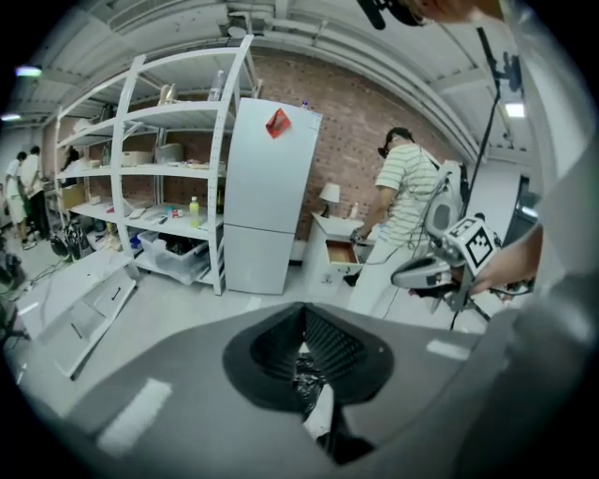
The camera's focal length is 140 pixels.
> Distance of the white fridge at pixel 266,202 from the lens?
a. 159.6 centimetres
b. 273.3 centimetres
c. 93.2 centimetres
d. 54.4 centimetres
c
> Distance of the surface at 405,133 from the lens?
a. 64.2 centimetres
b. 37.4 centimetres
a
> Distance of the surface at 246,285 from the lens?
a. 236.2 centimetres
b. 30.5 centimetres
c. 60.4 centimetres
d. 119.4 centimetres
d
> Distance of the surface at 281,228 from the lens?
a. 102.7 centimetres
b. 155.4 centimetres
a
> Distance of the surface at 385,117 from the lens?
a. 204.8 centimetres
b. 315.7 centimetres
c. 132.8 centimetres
c
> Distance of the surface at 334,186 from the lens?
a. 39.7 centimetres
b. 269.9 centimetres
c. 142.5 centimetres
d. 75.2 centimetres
c
